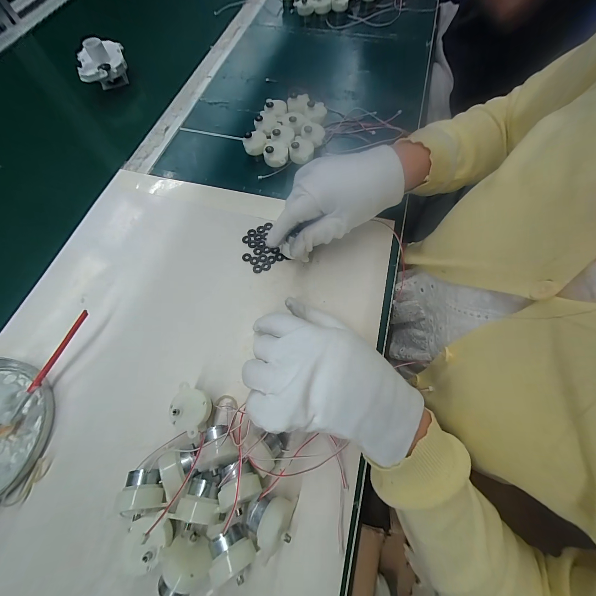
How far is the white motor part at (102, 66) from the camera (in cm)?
41.8
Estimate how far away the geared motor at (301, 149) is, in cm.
33.9
